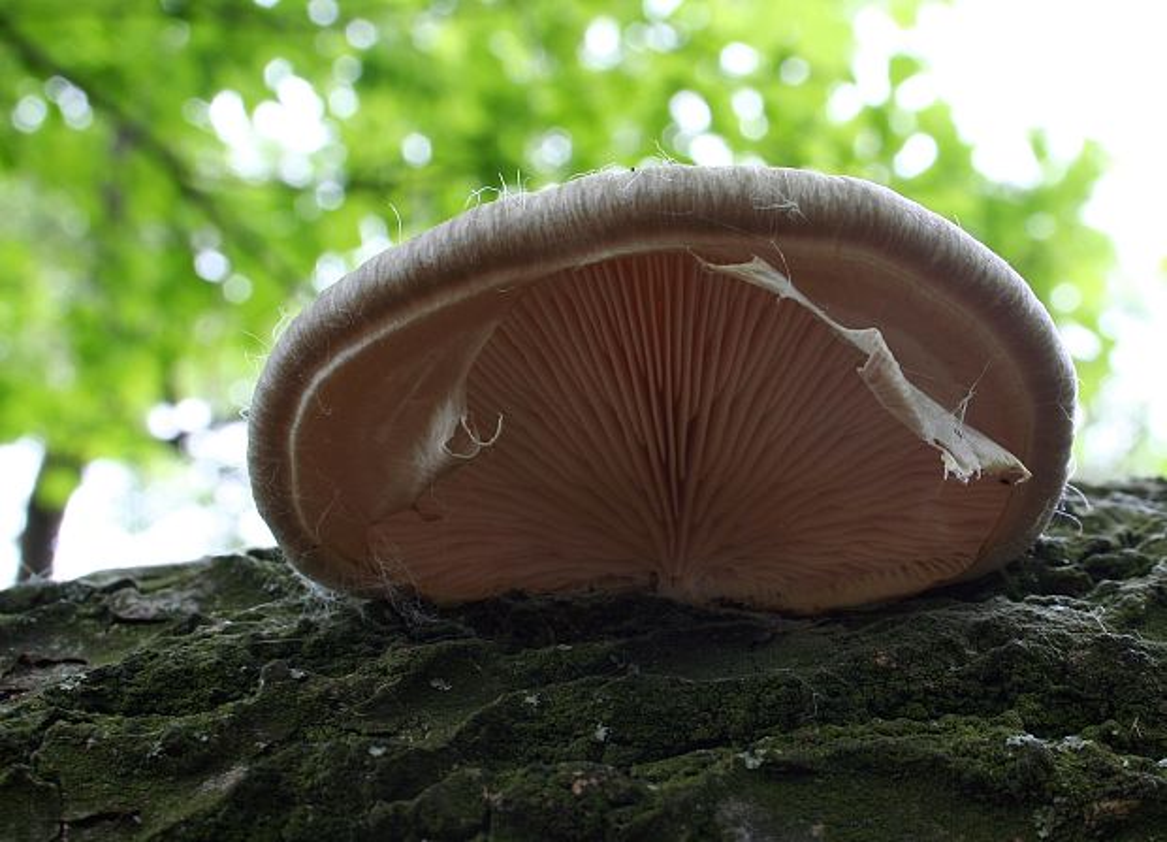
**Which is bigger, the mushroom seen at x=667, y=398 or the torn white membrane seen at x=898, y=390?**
mushroom

